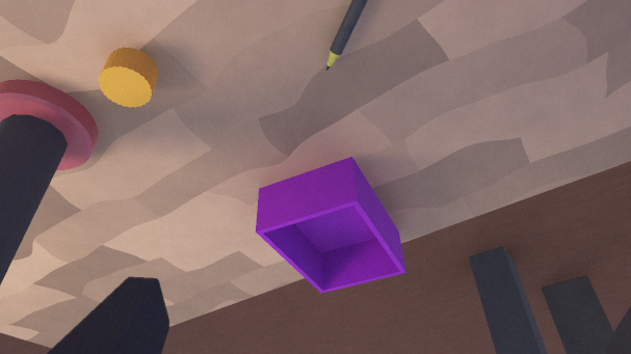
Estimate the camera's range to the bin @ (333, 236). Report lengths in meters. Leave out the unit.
0.527
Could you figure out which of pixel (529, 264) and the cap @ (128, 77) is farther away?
pixel (529, 264)
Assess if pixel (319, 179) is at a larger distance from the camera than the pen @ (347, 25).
Yes.
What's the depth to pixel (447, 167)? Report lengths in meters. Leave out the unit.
0.443
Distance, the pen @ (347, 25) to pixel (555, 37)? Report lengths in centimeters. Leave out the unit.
16.1
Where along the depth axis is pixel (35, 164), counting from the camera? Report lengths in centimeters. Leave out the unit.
33.7
